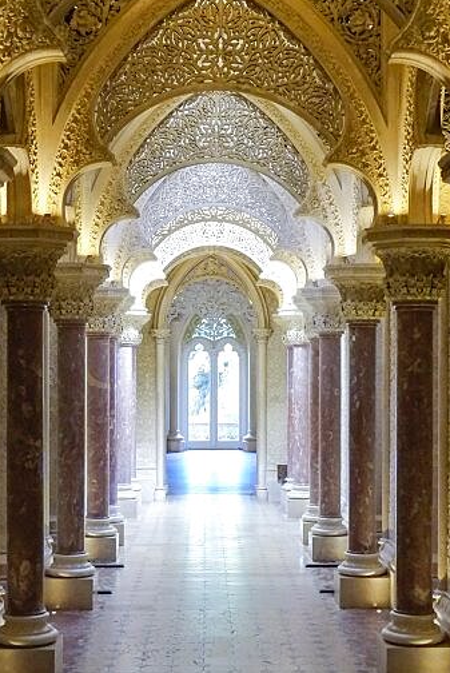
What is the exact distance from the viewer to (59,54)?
20.7ft

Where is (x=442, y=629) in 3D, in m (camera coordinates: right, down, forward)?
(1.49, 2.01, 9.12)

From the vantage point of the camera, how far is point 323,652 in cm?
1024

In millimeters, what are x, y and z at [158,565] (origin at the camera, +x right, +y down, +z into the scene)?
(-738, 2524, 14638)

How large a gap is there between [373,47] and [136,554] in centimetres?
834

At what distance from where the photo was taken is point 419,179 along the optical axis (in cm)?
901

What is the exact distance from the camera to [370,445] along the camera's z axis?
11.5 metres

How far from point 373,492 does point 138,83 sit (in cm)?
427

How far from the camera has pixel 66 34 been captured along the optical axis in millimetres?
8381

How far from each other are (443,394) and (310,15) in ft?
9.41

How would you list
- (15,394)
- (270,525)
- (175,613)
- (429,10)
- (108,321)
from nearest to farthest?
(429,10) < (15,394) < (175,613) < (108,321) < (270,525)

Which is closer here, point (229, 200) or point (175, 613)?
point (175, 613)

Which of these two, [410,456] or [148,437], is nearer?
[410,456]

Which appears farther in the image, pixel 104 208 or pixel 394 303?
pixel 104 208

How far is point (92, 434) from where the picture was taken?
14.0 meters

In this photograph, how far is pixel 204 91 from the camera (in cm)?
1000

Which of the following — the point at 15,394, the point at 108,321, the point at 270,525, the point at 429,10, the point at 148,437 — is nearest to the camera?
the point at 429,10

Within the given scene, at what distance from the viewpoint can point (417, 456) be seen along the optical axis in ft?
29.0

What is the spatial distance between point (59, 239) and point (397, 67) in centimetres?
260

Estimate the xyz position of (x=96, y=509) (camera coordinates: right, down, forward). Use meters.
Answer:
(-1.39, 1.87, 14.32)

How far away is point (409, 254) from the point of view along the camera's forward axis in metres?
9.00

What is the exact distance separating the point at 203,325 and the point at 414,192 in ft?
80.4

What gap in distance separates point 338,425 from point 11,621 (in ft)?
20.8
